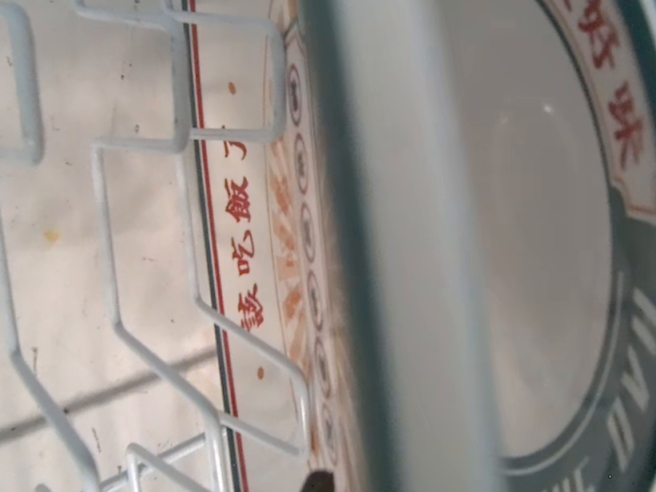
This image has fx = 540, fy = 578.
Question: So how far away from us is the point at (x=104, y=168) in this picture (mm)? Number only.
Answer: 186

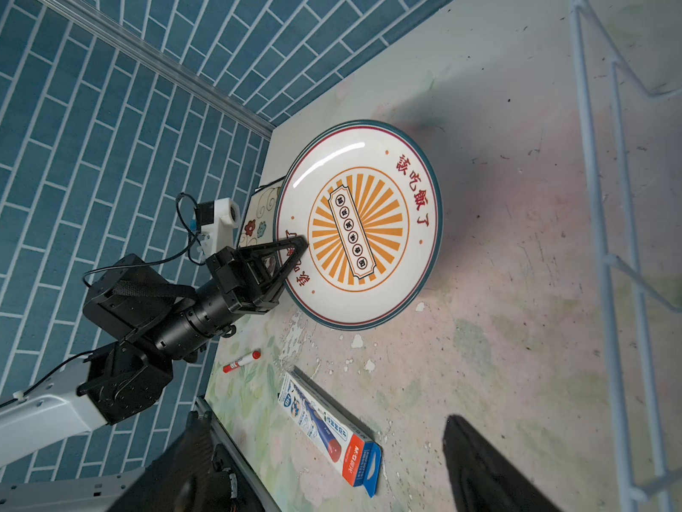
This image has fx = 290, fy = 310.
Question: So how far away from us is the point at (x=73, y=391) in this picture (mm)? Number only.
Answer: 257

